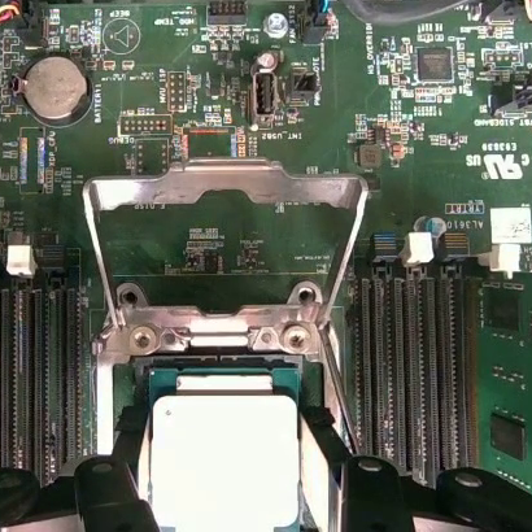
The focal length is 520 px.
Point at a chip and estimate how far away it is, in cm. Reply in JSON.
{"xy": [434, 61], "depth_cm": 16.6}
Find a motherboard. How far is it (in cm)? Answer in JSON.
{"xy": [471, 117], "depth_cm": 16.6}
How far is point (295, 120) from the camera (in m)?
0.17
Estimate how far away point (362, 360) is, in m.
0.16
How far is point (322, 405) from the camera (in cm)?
15.9
